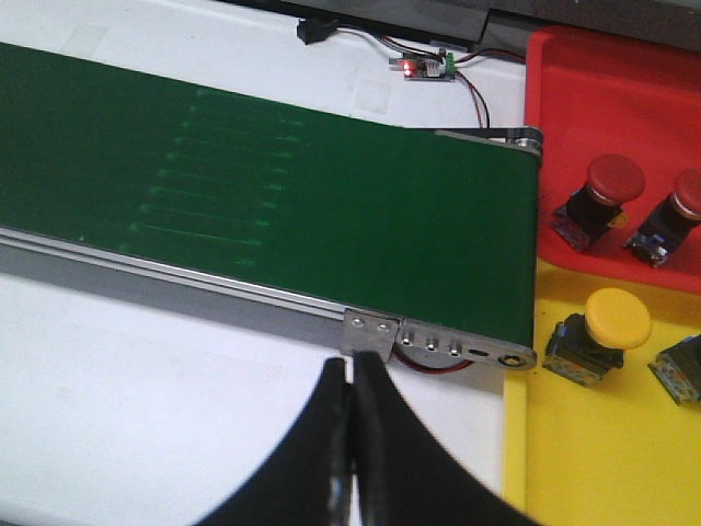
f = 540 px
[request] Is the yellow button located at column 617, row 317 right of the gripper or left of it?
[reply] right
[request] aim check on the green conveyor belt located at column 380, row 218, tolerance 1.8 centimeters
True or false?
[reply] false
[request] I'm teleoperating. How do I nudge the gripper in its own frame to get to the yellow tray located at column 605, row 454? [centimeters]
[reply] right by 16.0 / down by 17.2 / forward by 18.2
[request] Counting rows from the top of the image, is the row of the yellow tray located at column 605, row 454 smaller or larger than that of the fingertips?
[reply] larger
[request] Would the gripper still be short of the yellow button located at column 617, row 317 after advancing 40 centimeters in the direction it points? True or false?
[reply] false
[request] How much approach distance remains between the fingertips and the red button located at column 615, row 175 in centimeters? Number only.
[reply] 26.1
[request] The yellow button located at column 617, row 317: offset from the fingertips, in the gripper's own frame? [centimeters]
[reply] right by 15.1 / down by 7.5 / forward by 18.2
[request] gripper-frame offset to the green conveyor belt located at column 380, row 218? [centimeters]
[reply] right by 1.7 / down by 3.2 / forward by 23.5
